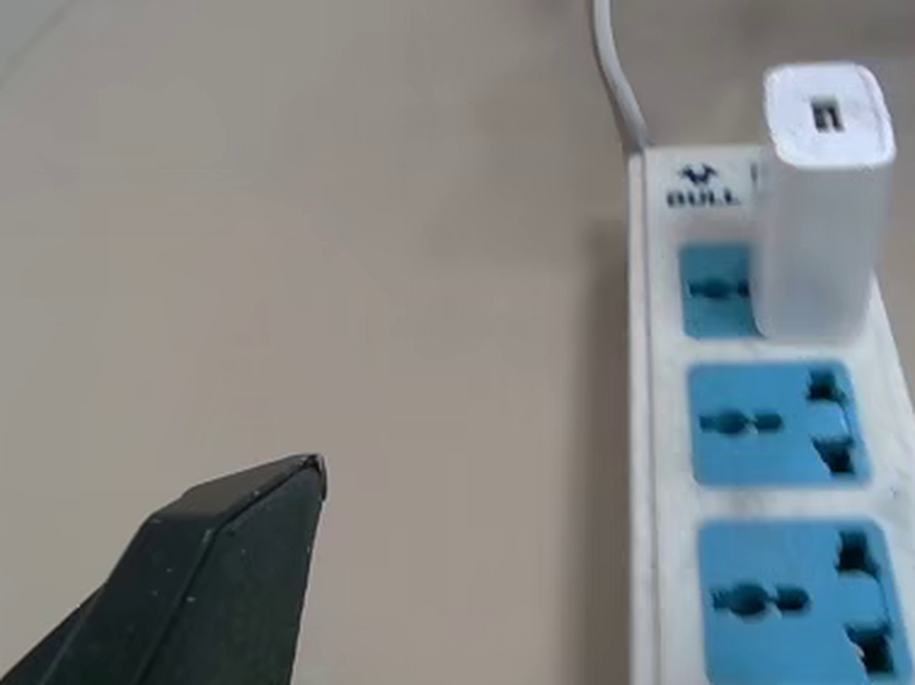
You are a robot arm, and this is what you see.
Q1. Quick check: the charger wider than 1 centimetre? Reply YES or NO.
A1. YES.

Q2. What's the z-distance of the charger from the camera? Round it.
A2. Approx. 18 centimetres.

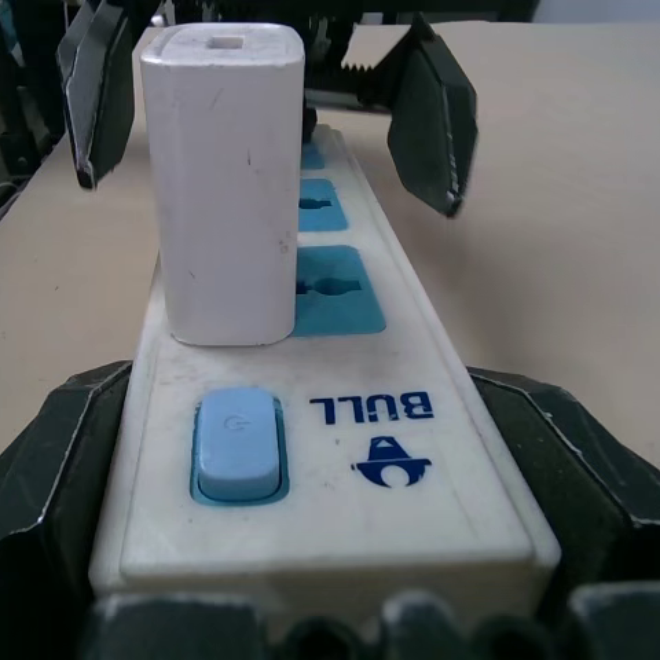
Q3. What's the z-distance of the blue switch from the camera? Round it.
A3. Approx. 7 centimetres.

